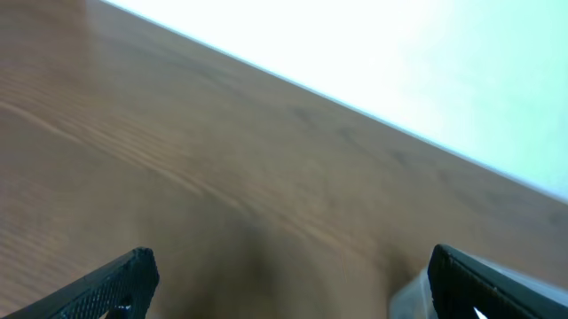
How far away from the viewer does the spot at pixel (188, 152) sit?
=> 381 millimetres
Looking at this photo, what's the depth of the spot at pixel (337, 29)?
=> 532 millimetres
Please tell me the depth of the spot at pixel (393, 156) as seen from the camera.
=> 529 millimetres
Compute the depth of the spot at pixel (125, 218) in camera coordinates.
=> 293 millimetres
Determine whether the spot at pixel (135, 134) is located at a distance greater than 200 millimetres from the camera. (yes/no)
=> Yes
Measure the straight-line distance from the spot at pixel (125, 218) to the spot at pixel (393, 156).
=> 437 millimetres
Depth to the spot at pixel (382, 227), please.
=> 397 millimetres
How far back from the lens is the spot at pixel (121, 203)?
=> 303 millimetres
